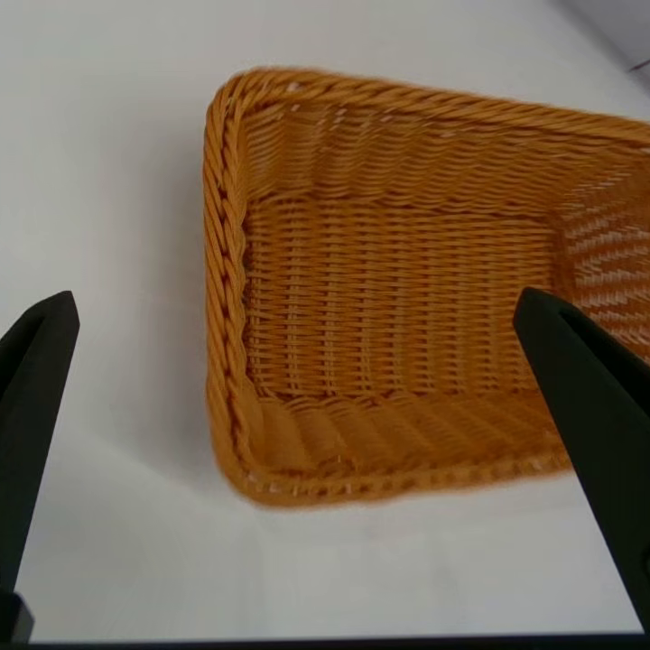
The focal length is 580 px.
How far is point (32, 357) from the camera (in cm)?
9.7
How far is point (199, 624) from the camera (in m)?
0.335
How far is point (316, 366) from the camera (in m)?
0.366
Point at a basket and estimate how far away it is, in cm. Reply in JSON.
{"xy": [408, 199], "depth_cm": 38.5}
